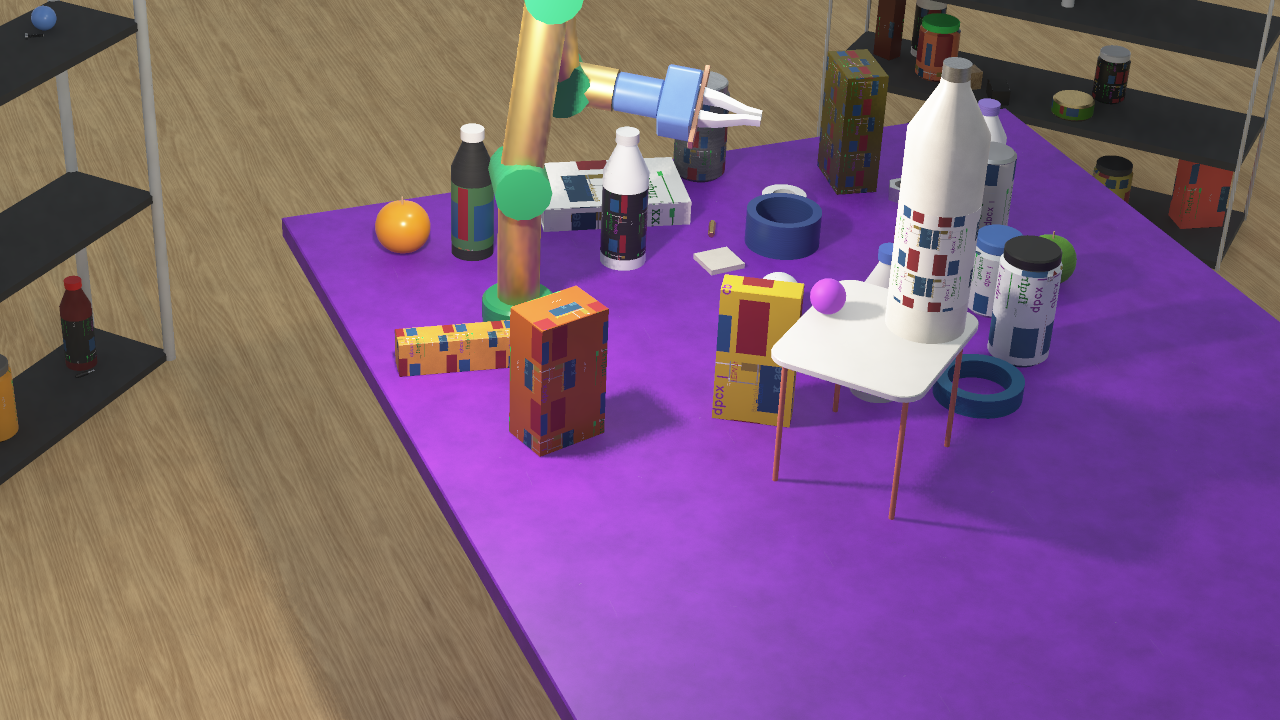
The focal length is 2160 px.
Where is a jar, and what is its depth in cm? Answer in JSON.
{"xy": [1025, 300], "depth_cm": 257.8}
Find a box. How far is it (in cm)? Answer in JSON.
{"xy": [749, 349], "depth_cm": 245.2}
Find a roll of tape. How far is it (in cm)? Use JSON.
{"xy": [982, 401], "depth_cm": 251.9}
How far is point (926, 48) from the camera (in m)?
4.486
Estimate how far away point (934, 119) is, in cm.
222.7
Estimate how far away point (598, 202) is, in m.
2.886
